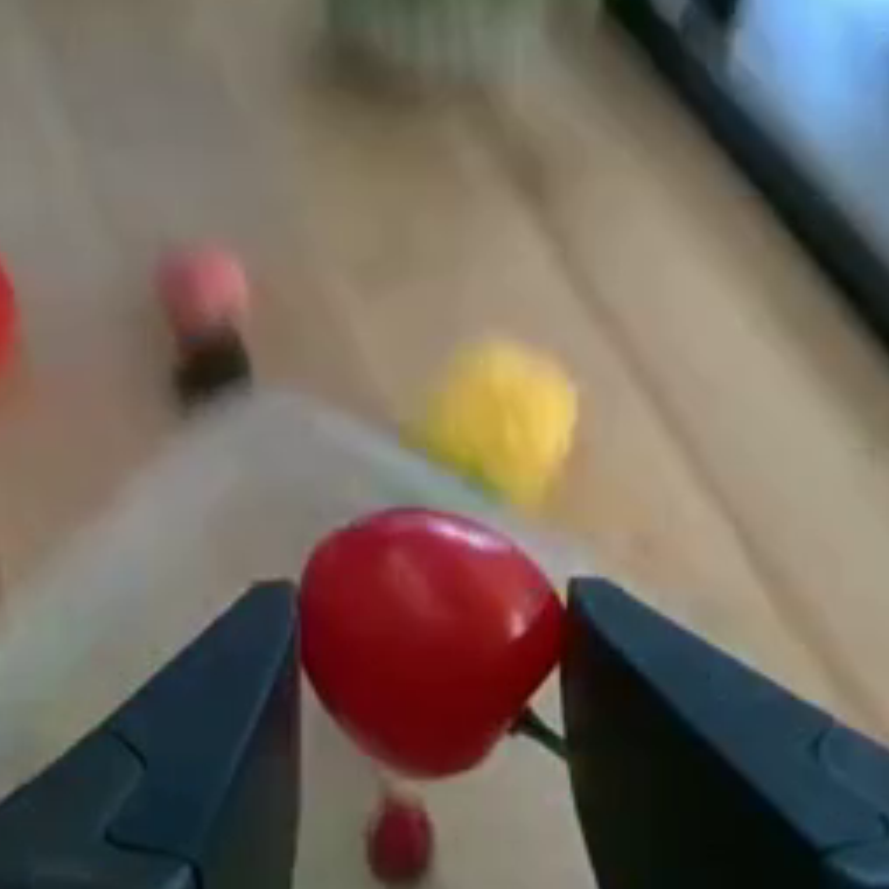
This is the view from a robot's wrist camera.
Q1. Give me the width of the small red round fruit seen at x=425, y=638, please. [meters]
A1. 0.024

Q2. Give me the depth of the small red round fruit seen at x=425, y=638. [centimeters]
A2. 10.0

